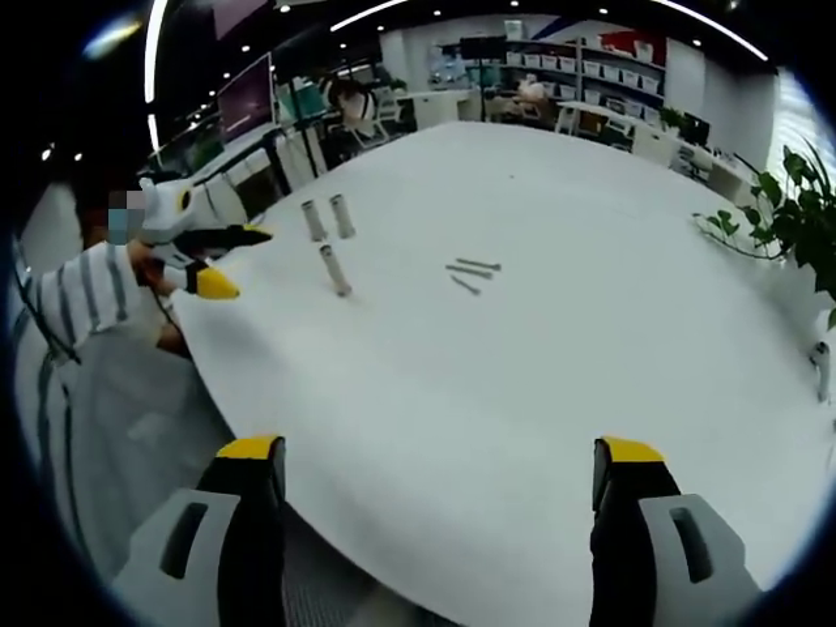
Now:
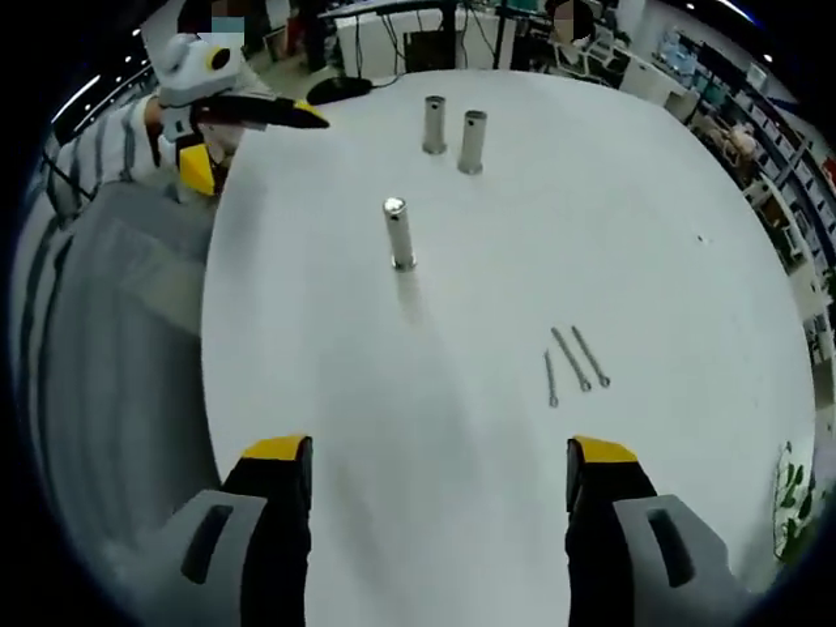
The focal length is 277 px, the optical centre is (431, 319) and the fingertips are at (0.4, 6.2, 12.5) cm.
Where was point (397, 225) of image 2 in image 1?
[331, 260]
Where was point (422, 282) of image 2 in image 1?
[360, 295]
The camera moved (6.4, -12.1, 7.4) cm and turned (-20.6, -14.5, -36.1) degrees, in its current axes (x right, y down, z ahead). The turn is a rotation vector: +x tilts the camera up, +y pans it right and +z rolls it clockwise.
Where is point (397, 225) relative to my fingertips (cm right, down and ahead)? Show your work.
In image 1: (331, 260)
Lens distortion: too large to triangulate
Estimated depth ≈ 15.7 cm
Right of the camera ≈ -2.0 cm
Down from the camera ≈ -5.6 cm
Offset = (right, down, depth) − fingertips = (-2.0, -5.6, 15.7) − (0.4, 6.2, 12.5) = (-2.4, -11.8, 3.2) cm
Between the fingers? no
